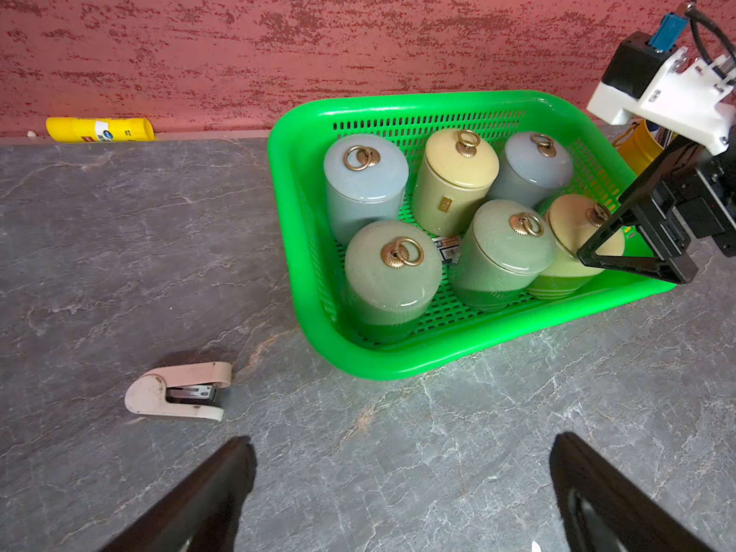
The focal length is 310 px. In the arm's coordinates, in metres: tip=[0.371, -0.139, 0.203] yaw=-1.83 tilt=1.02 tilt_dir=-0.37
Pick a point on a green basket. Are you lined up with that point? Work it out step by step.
Green basket: at (465, 334)
Going straight down, the gripper lands at: (361, 465)
Gap right in the picture ≈ 0.064 m
Gap up in the picture ≈ 0.074 m
Picture right, in the arm's axes = (cos(yaw), sin(yaw)) = (cos(-1.83), sin(-1.83)) = (-0.256, -0.967)
Picture up, in the arm's axes = (-sin(yaw), cos(yaw)) = (0.967, -0.256)
Move = gap right × picture right + gap up × picture up = 0.064 × (-0.256, -0.967) + 0.074 × (0.967, -0.256) = (0.055, -0.081) m
Target = tip + move = (0.371, -0.139) + (0.055, -0.081) = (0.426, -0.220) m
Length of the move = √(0.055² + (-0.081)²) = 0.098 m
Lined up (within 0.02 m)? 0.098 ≥ 0.02, so no
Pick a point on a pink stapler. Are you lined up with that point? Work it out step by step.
Pink stapler: at (174, 389)
Going straight down, the gripper lands at: (361, 465)
Gap right in the picture ≈ -0.149 m
Gap up in the picture ≈ 0.047 m
Picture right, in the arm's axes = (cos(yaw), sin(yaw)) = (cos(-1.83), sin(-1.83)) = (-0.256, -0.967)
Picture up, in the arm's axes = (-sin(yaw), cos(yaw)) = (0.967, -0.256)
Move = gap right × picture right + gap up × picture up = -0.149 × (-0.256, -0.967) + 0.047 × (0.967, -0.256) = (0.084, 0.132) m
Target = tip + move = (0.371, -0.139) + (0.084, 0.132) = (0.455, -0.007) m
Length of the move = √(0.084² + 0.132²) = 0.156 m
Lined up (within 0.02 m)? 0.156 ≥ 0.02, so no
